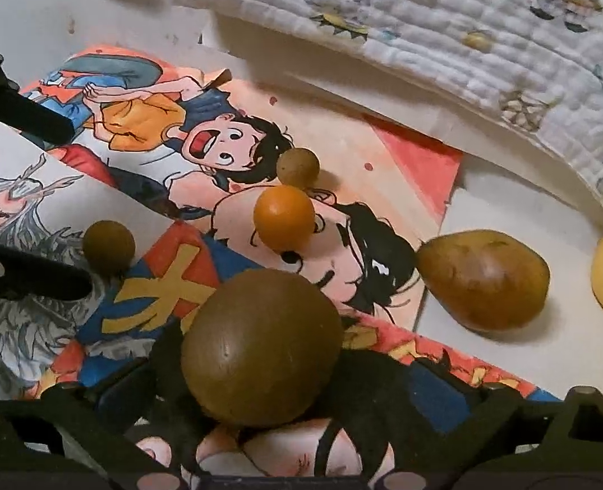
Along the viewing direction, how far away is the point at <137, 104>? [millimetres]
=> 305 millimetres
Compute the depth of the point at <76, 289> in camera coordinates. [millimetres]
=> 163 millimetres
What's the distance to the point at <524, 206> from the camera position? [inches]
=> 11.1 inches
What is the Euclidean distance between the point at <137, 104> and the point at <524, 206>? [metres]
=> 0.310 metres
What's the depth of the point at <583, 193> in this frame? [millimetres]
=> 250 millimetres
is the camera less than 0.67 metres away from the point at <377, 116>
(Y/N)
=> Y
